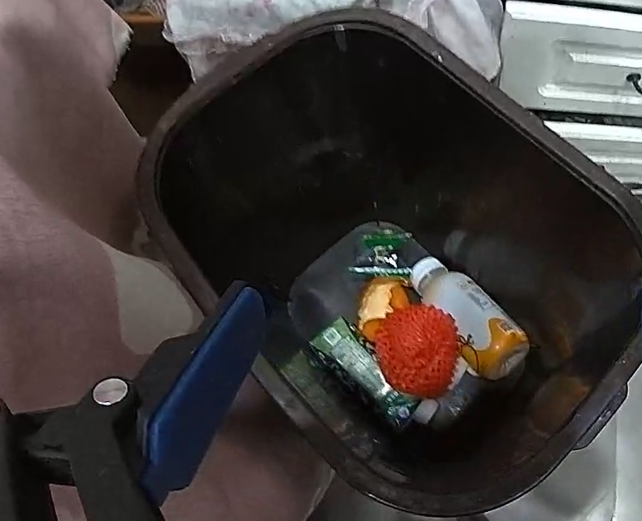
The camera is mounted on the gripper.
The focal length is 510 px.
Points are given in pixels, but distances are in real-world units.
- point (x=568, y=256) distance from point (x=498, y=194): 6.7 centimeters
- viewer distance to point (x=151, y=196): 28.7 centimeters
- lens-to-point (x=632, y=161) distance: 59.6 centimeters
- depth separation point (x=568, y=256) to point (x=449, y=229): 14.8 centimeters
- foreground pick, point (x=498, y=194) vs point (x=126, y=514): Point (x=126, y=514)
